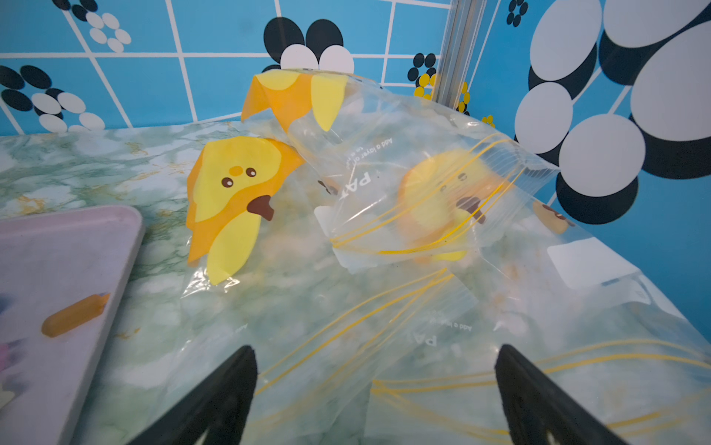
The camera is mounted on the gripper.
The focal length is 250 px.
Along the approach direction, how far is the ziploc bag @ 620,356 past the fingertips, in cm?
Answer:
5.7
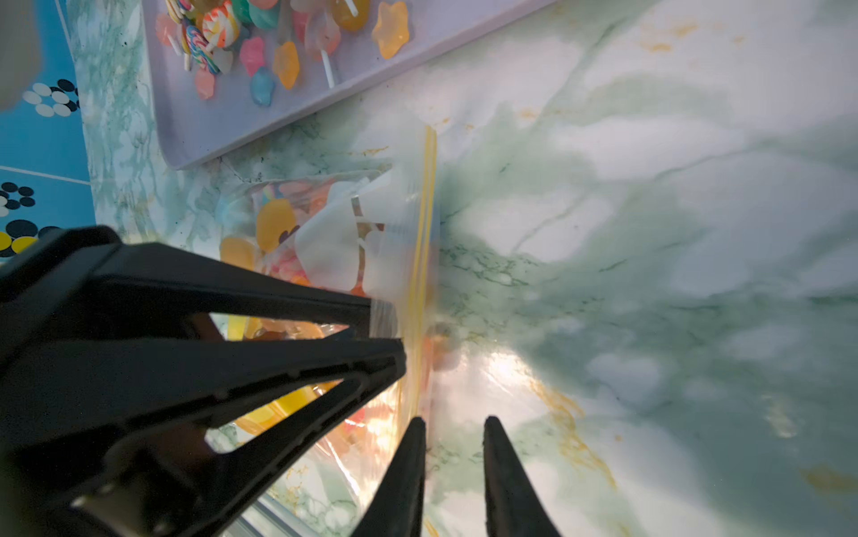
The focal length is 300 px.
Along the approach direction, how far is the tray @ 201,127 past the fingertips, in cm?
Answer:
19.9
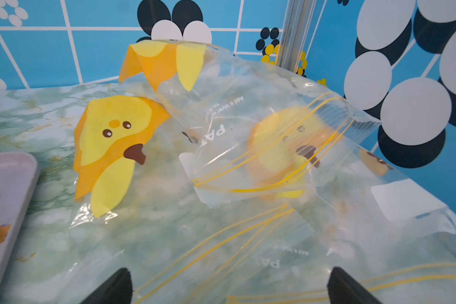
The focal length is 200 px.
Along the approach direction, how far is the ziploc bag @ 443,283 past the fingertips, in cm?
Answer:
5.3
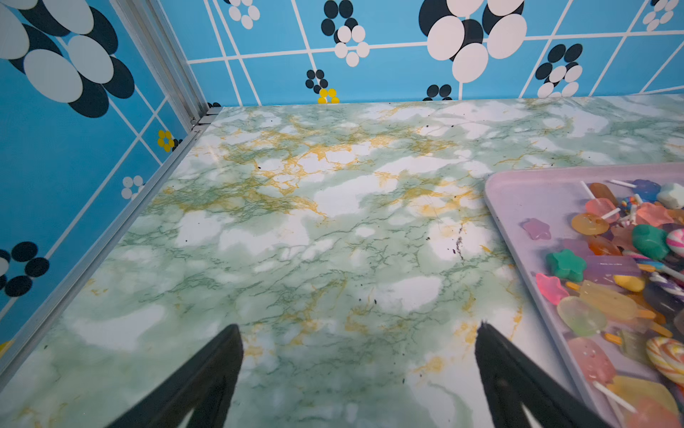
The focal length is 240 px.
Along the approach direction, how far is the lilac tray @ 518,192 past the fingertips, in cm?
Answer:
16.3
